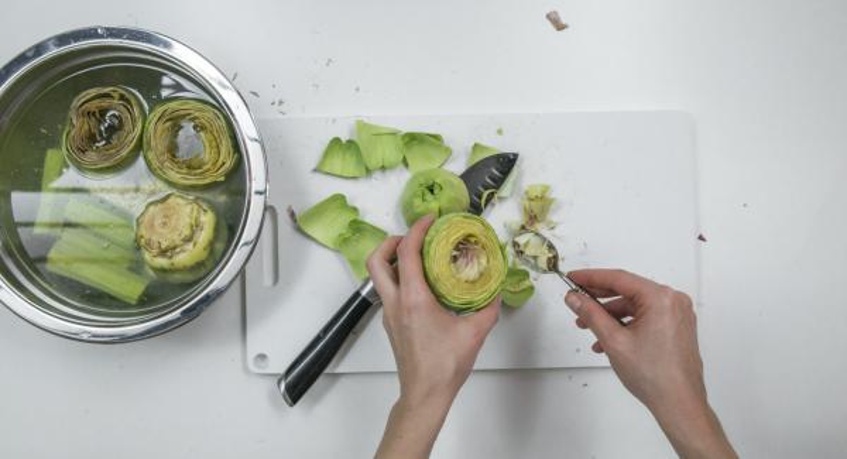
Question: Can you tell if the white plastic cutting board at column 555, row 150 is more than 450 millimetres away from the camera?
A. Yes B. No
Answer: A

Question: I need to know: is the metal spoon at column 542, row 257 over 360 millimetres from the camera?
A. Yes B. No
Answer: A

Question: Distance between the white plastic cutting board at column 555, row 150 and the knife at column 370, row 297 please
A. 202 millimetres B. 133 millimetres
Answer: A

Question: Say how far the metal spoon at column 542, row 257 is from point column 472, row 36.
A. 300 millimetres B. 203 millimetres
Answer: B

